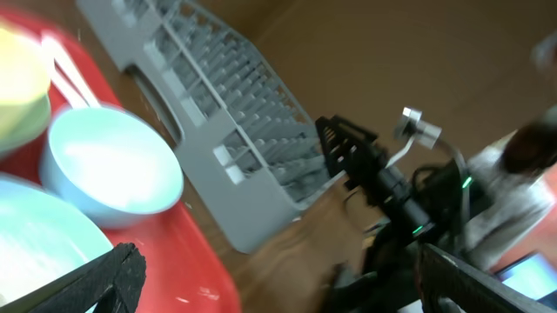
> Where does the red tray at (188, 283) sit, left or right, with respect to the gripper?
left
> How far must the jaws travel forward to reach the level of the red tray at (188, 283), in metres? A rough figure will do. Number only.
0.12
